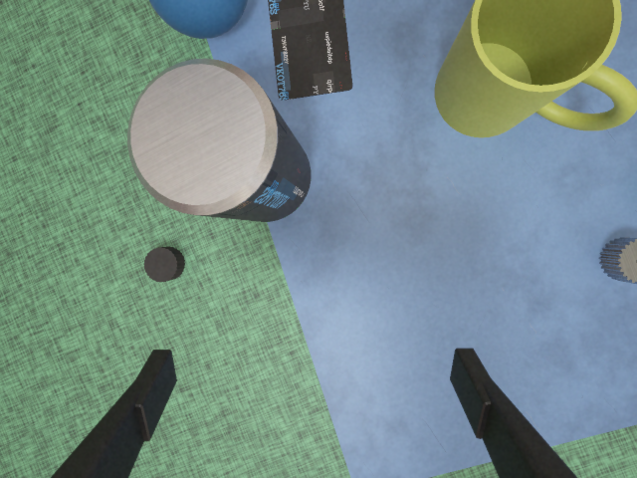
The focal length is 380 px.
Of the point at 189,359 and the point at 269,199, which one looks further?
the point at 189,359

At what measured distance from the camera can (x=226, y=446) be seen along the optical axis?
0.941 ft

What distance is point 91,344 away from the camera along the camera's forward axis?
29.7 cm

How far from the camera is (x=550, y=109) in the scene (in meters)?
0.234

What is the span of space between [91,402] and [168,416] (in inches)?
2.52

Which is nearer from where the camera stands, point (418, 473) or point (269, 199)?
point (269, 199)

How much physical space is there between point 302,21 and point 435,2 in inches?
3.68

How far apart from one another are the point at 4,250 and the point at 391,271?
0.996 ft

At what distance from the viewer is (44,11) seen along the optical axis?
29.5 centimetres

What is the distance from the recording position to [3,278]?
11.94 inches

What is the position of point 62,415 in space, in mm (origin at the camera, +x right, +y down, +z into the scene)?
(-202, 139, 300)

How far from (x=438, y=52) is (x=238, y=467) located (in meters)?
0.334

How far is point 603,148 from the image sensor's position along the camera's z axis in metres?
0.254

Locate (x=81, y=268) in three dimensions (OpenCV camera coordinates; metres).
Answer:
(-0.185, 0.023, 0.296)

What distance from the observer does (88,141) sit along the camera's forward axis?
0.963 ft

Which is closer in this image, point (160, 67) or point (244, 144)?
point (244, 144)

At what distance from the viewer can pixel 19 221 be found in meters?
0.301
